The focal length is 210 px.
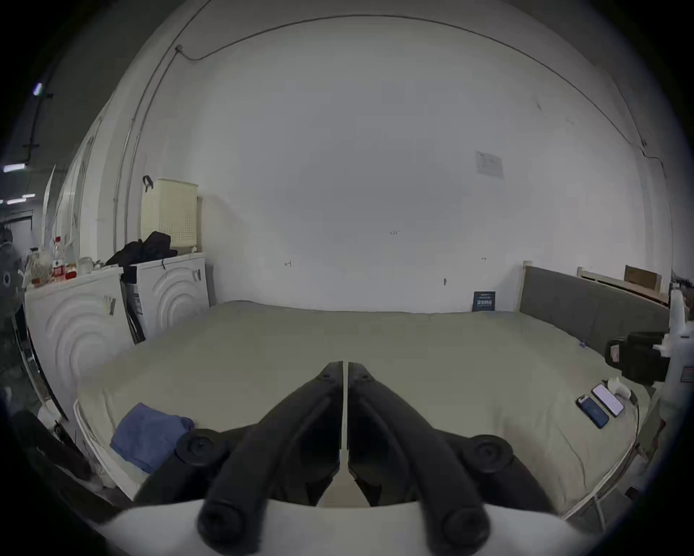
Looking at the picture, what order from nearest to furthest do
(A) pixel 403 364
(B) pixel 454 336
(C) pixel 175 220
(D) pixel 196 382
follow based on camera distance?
1. (D) pixel 196 382
2. (A) pixel 403 364
3. (B) pixel 454 336
4. (C) pixel 175 220

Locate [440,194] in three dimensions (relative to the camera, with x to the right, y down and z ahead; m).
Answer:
(0.547, -0.500, 1.072)

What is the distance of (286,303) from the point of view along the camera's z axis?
127.1 cm

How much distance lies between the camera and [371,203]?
1.119m

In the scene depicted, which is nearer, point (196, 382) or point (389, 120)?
point (196, 382)

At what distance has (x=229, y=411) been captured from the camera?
0.377m

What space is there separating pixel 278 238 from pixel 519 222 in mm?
1602

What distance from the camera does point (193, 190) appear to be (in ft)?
3.526

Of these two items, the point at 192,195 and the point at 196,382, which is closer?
the point at 196,382

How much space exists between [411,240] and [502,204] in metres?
0.696

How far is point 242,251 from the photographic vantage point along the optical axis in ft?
4.102

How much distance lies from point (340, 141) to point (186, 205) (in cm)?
108.7

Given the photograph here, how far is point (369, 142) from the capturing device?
3.435ft

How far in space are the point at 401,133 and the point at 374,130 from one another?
0.164m

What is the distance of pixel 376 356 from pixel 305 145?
1.216 metres

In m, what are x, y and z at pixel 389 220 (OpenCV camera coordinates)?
(0.239, -0.334, 1.128)

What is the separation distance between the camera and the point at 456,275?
114.6 centimetres

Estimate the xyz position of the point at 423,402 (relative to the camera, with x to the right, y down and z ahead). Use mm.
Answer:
(193, 316, 443)

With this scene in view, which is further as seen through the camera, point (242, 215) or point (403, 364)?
point (242, 215)

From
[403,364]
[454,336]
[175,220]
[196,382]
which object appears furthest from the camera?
[175,220]

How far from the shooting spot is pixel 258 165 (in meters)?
1.132

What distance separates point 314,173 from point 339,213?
0.297 m

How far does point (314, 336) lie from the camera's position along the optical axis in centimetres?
82.0
